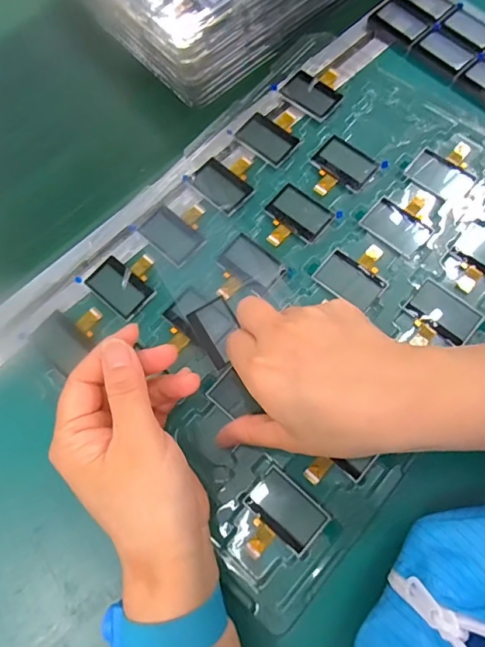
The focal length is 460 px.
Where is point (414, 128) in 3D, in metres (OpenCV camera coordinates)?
(0.136, -0.154, 0.366)

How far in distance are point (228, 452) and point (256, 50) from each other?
319mm

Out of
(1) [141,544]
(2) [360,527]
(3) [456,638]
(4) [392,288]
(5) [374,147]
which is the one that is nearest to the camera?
(3) [456,638]

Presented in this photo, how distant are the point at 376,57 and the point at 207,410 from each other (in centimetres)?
31.6

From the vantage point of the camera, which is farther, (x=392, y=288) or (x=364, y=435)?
(x=392, y=288)

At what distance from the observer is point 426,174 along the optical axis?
35.2cm

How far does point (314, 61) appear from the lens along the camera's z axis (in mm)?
397

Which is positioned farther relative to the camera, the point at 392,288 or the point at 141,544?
the point at 392,288

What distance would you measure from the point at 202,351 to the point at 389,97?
259mm

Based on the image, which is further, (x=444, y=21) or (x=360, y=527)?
(x=444, y=21)

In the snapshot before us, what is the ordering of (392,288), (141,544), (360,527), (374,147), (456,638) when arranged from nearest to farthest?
(456,638), (141,544), (360,527), (392,288), (374,147)

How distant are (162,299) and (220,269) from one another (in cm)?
4.7

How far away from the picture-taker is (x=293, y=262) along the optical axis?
1.108 ft

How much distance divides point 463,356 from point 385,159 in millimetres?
187

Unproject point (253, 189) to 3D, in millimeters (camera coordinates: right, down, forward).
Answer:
(9, -103, 359)

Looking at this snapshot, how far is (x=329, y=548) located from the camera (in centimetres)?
27.8

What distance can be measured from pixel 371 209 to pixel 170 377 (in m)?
0.197

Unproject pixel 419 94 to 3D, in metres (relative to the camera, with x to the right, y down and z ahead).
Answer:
(0.144, -0.186, 0.379)

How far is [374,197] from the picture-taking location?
0.350 meters

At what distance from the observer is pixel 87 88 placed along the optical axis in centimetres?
43.5

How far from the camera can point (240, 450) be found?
298 millimetres

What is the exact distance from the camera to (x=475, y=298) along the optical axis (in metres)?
0.320

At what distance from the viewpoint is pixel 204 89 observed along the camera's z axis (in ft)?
1.261
